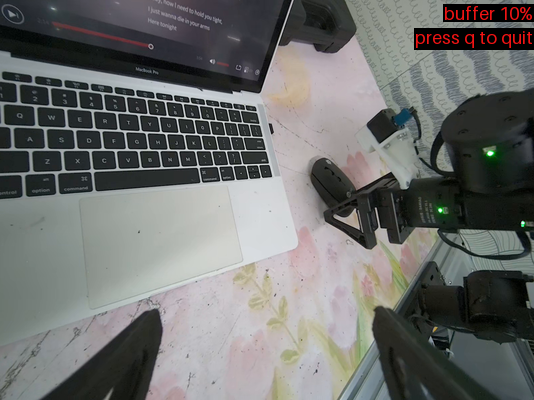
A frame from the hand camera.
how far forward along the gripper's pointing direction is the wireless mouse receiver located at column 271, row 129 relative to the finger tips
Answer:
Moving straight along its axis, the tool tip reaches the level of the wireless mouse receiver located at column 271, row 129 after 27.2 cm.
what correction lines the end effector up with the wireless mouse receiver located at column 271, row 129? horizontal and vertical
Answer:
Depth aside, aligning with the wireless mouse receiver located at column 271, row 129 needs a move of 0.6 cm right and 2.0 cm up.
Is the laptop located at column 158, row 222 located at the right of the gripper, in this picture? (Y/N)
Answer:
N.
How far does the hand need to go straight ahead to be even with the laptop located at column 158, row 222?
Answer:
Measured along the approach axis, the fingertips are short of the laptop located at column 158, row 222 by 12.0 cm.
